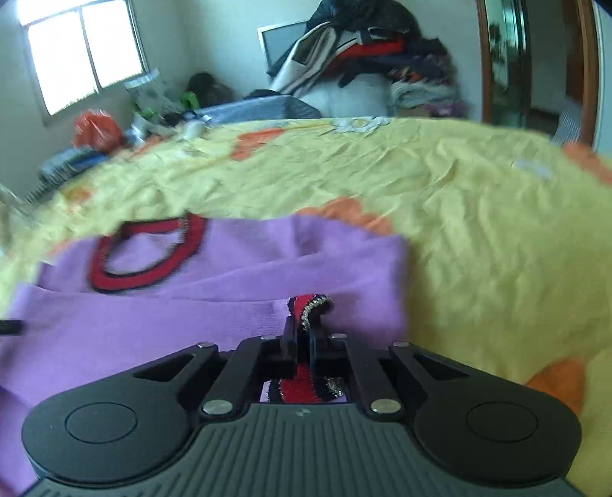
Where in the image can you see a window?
(80,54)

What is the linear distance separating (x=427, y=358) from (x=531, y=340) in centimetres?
10.7

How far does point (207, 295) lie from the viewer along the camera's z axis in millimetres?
198

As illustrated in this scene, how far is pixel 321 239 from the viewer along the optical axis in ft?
0.718

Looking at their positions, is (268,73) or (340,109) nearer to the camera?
(340,109)

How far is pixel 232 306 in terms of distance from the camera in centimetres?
18.5

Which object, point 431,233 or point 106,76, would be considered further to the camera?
point 106,76

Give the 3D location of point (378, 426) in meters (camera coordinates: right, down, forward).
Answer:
(0.015, 0.035, 0.050)

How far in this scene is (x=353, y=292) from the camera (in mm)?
168

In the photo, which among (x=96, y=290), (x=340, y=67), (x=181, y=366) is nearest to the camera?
(x=181, y=366)

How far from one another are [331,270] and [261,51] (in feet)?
8.596

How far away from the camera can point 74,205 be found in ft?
1.489

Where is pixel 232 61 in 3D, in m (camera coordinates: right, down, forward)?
(-0.669, -1.842, 2.192)

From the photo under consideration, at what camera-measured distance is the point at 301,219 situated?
0.786ft

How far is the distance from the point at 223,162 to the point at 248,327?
0.331 m

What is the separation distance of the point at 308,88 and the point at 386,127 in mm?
1462

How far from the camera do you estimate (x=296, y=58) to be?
1.335m

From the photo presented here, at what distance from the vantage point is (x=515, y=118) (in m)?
2.380
